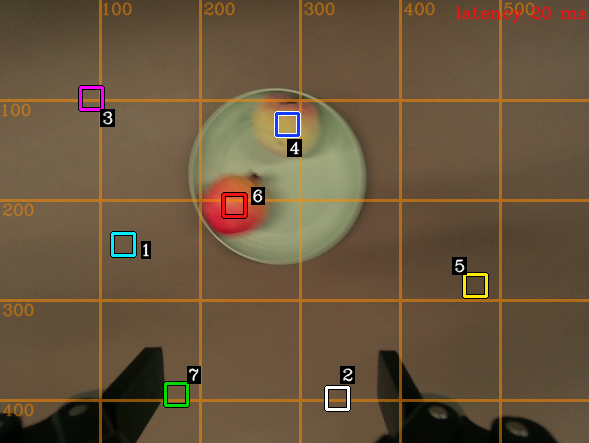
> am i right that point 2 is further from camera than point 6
Yes
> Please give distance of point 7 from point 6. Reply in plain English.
Somewhere around 34.9 centimeters.
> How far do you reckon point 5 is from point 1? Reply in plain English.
Approximately 50.9 centimeters.
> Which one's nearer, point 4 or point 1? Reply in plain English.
That's point 4.
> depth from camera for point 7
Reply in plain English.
It's roughly 57.6 centimeters from the lens.
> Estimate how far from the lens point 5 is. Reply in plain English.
Close to 51.2 centimeters.
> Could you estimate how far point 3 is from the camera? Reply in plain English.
48.9 centimeters.
